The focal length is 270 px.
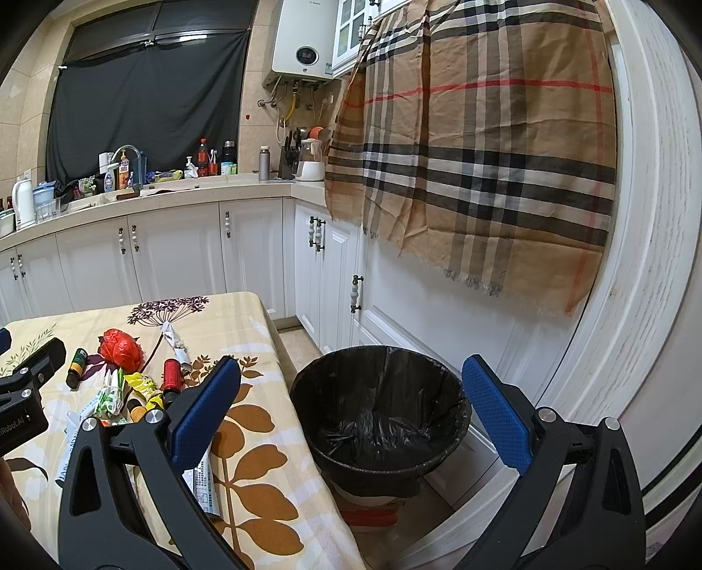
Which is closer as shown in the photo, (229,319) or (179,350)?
(179,350)

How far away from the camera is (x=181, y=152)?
4.212ft

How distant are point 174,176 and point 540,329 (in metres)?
1.808

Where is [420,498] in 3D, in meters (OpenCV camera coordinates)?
(0.194, 0.612, 0.565)

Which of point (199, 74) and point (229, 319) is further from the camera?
point (199, 74)

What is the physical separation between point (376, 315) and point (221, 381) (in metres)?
0.662

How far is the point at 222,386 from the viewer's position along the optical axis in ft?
0.286

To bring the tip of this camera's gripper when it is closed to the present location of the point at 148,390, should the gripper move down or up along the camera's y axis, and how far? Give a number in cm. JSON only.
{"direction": "down", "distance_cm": 8.6}

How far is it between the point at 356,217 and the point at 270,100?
4.333 feet

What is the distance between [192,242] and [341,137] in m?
0.822

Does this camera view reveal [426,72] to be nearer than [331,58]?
Yes

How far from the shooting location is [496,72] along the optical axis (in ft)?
0.823

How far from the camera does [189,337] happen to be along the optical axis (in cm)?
35.4

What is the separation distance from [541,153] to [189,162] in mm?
1755

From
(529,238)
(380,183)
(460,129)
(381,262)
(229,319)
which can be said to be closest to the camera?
(529,238)

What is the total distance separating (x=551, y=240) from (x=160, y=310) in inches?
24.92

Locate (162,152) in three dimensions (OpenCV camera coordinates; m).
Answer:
(-1.167, -0.803, 1.217)

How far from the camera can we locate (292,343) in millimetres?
1353

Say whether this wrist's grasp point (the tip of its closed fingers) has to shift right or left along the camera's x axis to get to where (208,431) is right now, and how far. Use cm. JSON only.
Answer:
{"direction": "left", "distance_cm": 5.0}

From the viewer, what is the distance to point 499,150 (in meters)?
0.299

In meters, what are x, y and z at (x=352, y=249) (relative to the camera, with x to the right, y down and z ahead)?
(0.000, -0.099, 0.799)

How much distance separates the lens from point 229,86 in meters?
1.254

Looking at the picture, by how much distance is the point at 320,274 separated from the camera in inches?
41.21

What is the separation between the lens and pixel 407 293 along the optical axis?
0.606 metres

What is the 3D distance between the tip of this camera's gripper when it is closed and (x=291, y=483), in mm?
156

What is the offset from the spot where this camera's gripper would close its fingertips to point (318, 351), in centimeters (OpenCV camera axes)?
(-16.9, 30.1, 116.6)

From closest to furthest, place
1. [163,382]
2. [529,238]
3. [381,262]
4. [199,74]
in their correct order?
[163,382] → [529,238] → [381,262] → [199,74]
